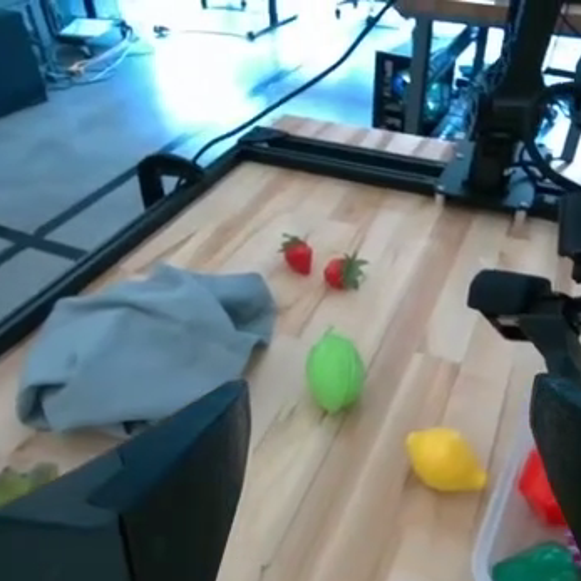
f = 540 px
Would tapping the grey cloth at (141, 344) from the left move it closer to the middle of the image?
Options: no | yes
yes
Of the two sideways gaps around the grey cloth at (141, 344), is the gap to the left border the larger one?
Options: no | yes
no
